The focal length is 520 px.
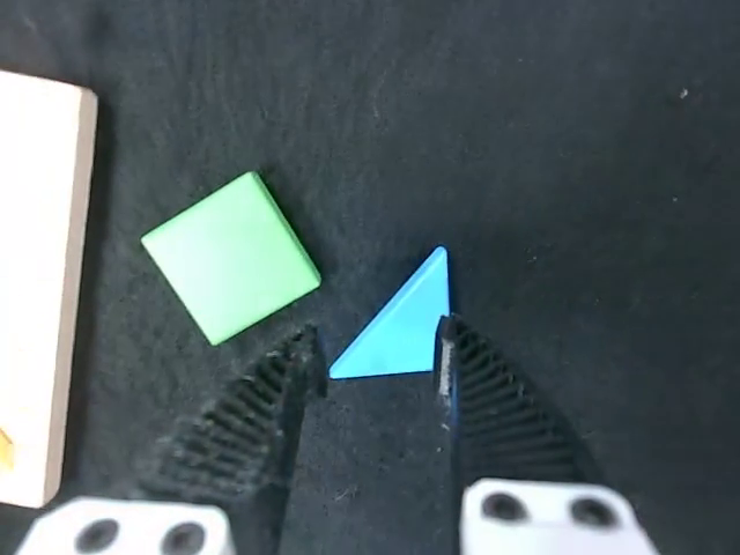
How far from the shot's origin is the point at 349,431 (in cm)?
16.0

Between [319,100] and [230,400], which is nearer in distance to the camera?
[230,400]

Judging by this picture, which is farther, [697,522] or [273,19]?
[697,522]

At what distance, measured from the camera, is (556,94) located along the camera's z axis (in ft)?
0.463

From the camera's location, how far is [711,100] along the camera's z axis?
0.142m

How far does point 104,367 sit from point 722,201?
183mm

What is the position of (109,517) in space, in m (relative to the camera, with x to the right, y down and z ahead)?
(-0.036, 0.035, 0.075)

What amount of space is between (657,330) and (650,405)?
0.024 meters

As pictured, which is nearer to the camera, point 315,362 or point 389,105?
point 315,362

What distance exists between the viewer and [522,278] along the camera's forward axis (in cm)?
15.1

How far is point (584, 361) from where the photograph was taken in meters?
0.156

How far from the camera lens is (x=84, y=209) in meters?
0.144

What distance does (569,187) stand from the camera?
0.479ft

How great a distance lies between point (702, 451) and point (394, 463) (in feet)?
0.311

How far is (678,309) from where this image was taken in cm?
15.3

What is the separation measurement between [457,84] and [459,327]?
6.5 cm

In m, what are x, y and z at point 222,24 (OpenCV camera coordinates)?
(-0.037, -0.064, 0.137)
